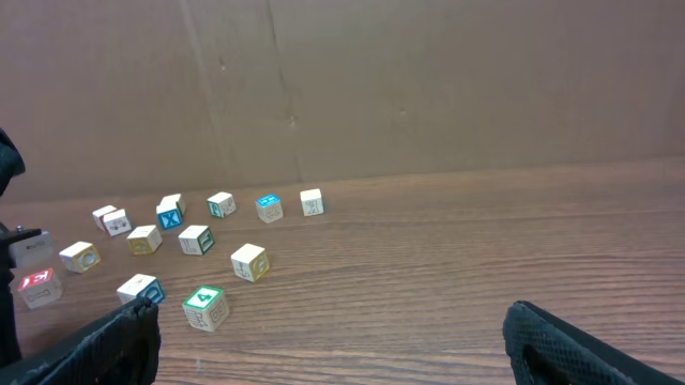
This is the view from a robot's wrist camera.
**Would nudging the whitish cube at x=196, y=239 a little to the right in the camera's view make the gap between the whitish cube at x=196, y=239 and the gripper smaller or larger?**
Smaller

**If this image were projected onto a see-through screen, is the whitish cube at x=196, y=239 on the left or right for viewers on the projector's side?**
Left

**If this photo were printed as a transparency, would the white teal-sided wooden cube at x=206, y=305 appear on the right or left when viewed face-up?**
Left

